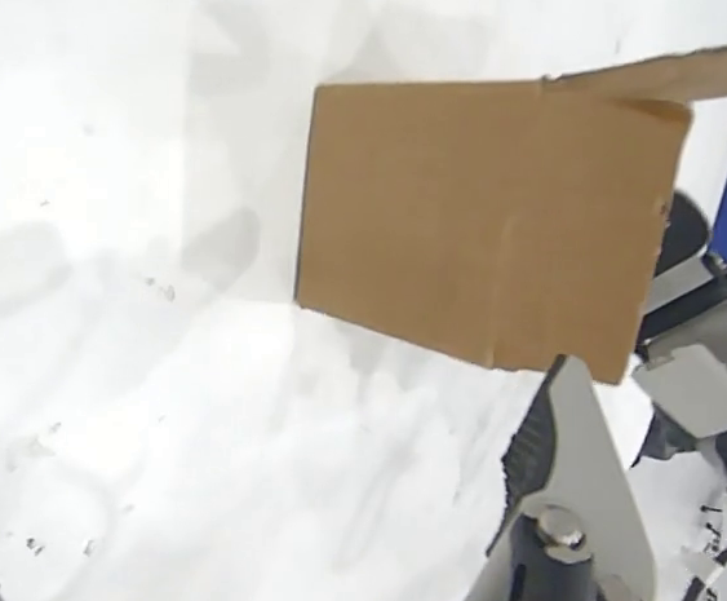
Question: Estimate depth: the spot at x=562, y=226.
Answer: It's 19.0 cm away.

Question: What's the camera depth reading for the spot at x=106, y=169?
Answer: About 16.6 cm.

Question: Identify the one closer to the camera: the spot at x=124, y=115 or the spot at x=300, y=91.
Answer: Going with the spot at x=124, y=115.

Question: What's the depth to the spot at x=459, y=0?
Answer: Depth: 26.8 cm.

Question: distance camera the spot at x=13, y=406
Answer: About 16.0 cm from the camera.

